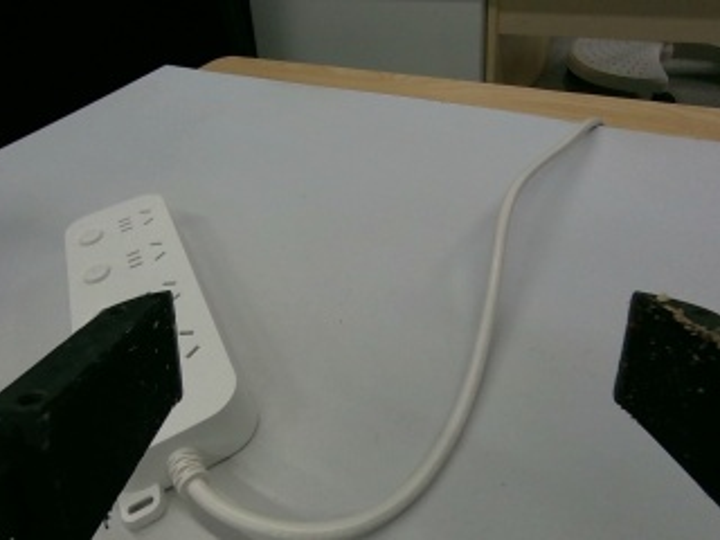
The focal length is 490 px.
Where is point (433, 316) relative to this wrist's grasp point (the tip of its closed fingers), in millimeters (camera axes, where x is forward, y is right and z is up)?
(147, 32, -18)

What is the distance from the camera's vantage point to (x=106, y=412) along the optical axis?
7.0 cm

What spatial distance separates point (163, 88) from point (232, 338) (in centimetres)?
44.4

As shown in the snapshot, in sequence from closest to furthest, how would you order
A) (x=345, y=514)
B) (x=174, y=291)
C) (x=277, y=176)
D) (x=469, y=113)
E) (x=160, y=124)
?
(x=345, y=514) → (x=174, y=291) → (x=277, y=176) → (x=469, y=113) → (x=160, y=124)

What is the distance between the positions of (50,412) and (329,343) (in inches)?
7.84

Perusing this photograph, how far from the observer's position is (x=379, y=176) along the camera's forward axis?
14.52 inches

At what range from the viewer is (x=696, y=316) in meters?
0.079

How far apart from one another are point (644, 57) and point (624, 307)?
195.7 cm

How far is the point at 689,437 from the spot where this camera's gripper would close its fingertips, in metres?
0.061

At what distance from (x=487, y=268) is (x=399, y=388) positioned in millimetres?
93

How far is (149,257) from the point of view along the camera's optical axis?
28.2 cm

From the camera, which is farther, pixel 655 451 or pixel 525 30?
pixel 525 30

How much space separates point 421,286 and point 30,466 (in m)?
0.231

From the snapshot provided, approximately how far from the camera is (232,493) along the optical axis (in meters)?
0.203

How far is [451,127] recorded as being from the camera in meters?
0.411

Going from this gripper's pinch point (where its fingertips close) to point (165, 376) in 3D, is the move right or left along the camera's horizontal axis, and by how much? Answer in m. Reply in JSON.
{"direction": "left", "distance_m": 0.041}

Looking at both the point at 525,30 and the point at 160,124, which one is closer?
the point at 160,124

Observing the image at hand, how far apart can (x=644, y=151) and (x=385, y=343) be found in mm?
242

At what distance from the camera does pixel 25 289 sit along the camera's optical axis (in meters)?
0.325

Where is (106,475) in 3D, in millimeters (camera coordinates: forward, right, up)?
(70, -37, -30)

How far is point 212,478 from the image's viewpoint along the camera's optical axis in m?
0.209

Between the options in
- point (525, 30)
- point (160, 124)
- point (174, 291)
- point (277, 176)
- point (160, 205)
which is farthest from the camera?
point (525, 30)

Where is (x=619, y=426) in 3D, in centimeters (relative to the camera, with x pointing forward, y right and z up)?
(20.2, 10.7, -6.4)

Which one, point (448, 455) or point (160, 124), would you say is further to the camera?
point (160, 124)

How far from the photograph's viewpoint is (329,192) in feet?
1.190

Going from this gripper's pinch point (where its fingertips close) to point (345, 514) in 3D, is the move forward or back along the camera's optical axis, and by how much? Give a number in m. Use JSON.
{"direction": "forward", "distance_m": 0.079}

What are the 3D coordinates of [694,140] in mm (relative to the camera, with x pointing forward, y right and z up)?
(348, 236, 92)
